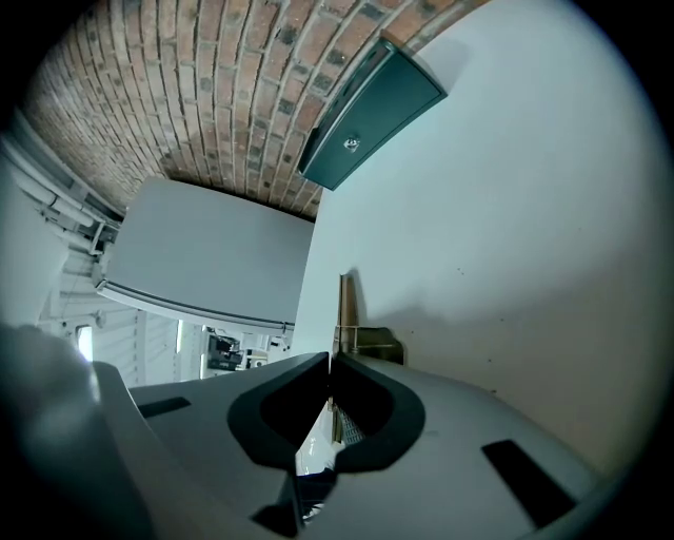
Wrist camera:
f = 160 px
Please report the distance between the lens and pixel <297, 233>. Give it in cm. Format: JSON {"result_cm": 71.3}
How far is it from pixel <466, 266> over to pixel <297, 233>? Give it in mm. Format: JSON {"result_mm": 707}
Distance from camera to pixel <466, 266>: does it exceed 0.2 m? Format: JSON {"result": false}
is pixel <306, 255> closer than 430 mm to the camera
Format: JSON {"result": false}
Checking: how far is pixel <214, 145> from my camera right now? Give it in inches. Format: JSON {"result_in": 15.1}
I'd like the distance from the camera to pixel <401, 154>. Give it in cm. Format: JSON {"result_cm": 13.8}
